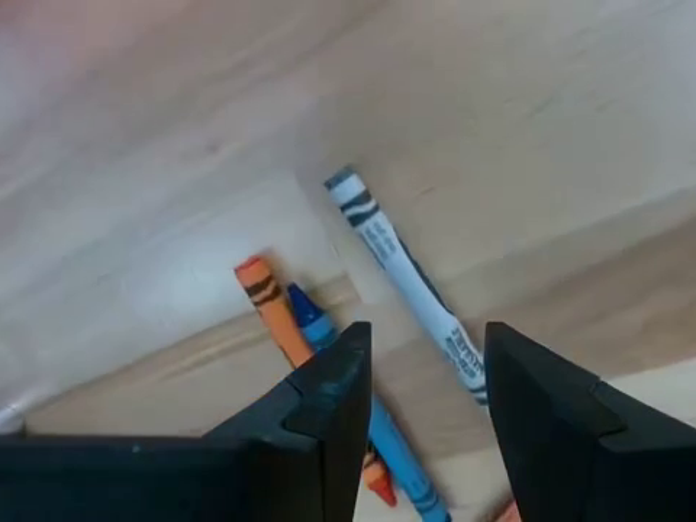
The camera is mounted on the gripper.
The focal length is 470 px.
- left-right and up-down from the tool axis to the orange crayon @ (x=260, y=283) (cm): left: 4.7, up: 0.5
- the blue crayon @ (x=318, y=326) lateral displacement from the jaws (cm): left: 3.1
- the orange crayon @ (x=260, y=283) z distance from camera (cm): 13.2
